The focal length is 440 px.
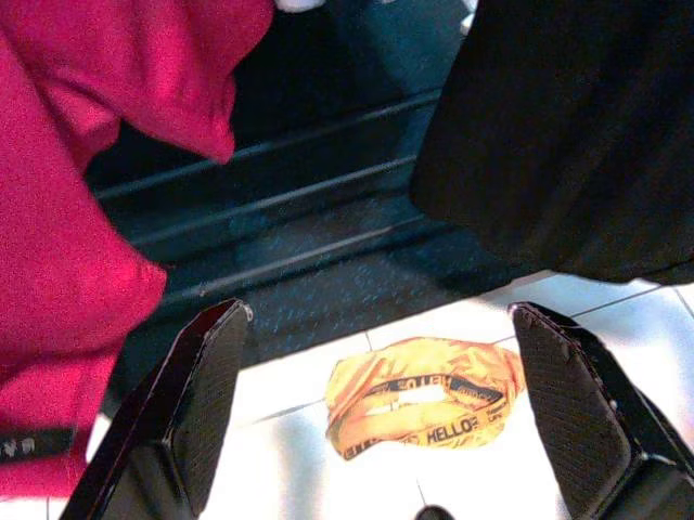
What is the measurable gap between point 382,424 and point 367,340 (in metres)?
0.140

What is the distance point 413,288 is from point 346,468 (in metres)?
0.322

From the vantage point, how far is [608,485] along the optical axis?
69 mm

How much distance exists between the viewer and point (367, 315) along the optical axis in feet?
2.564

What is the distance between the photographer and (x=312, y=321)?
2.551 feet

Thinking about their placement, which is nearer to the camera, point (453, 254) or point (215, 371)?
point (215, 371)

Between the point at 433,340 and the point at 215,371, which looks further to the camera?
the point at 433,340

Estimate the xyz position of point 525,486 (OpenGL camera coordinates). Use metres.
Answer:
(0.273, -0.356, -0.685)

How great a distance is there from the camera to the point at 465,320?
30.87 inches

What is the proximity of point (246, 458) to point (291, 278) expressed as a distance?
307 mm

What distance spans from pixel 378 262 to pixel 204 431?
0.742 m

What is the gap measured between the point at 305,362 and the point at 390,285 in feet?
0.670

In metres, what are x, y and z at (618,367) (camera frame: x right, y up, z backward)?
(0.046, -0.018, -0.075)

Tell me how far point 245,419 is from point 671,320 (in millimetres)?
762

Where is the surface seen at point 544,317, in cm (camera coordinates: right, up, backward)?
(4.2, -1.3, -9.5)

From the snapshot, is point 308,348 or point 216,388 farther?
point 308,348

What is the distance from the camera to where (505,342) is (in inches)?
30.22

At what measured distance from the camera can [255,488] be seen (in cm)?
68.4

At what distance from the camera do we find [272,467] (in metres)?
0.698

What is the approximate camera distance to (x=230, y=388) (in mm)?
96

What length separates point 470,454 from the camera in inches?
27.72
